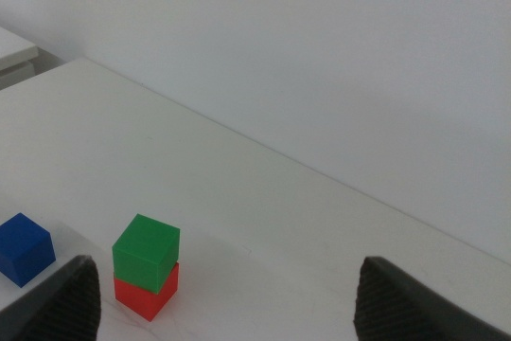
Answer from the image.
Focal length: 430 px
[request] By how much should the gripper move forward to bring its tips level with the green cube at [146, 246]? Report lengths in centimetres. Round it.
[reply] Approximately 27cm.
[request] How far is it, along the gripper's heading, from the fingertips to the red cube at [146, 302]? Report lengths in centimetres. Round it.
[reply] Estimated 27cm.
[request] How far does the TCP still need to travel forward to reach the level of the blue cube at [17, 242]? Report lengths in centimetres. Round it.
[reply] 31cm.
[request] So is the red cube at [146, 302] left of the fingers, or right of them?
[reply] Left!
